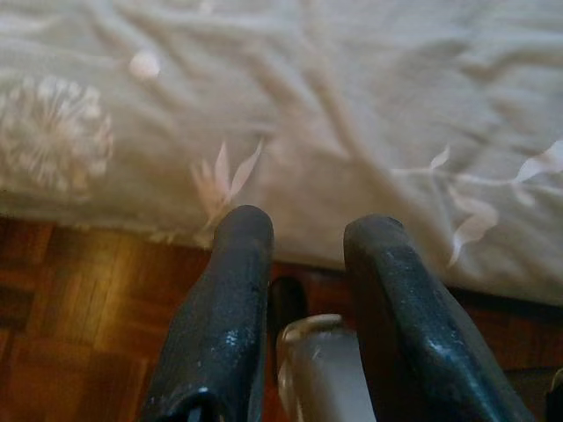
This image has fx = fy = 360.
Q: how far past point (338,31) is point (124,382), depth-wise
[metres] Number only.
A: 0.412
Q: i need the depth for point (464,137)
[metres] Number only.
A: 0.258
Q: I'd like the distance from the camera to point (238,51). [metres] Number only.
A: 0.257
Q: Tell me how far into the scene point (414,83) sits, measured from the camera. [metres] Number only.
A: 0.260
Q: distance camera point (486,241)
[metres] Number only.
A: 0.259
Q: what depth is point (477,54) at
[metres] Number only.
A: 0.265
